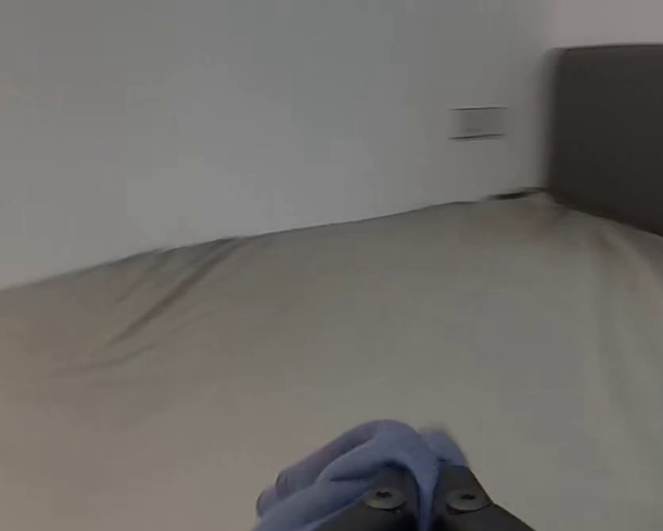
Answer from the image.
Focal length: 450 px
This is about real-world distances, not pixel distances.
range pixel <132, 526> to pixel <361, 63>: 119.5 centimetres
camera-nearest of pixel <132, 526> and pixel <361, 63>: pixel <132, 526>
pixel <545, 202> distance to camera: 128.8 centimetres
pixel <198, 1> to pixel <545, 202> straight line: 116.3 centimetres
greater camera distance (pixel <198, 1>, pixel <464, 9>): pixel <464, 9>
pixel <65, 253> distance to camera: 111.8 centimetres
